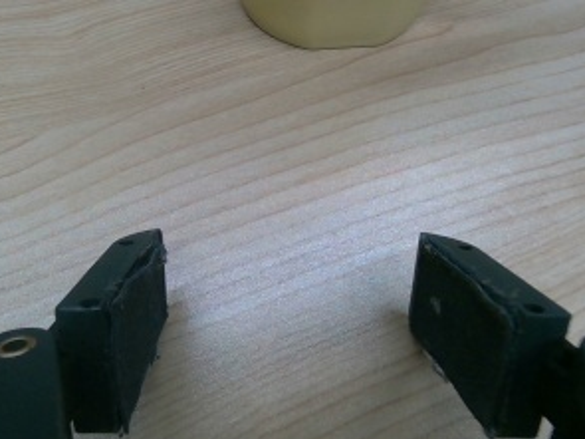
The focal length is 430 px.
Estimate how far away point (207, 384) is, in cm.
9.8
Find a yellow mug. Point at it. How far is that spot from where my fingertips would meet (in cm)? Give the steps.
Where the fingertips would meet: pixel (287, 263), depth ≈ 11.2 cm
Yellow mug: pixel (314, 24), depth ≈ 14.8 cm
Ahead = object depth - fingertip depth = 14.8 - 11.2 = 3.6 cm
Right of the fingertips ≈ 1.3 cm
Down from the fingertips ≈ -8.0 cm
Total distance = √(ahead² + right² + down²) = √(3.6² + 1.3² + (-8.0)²) = 8.9 cm
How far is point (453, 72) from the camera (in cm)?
15.2
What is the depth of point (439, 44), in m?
0.160
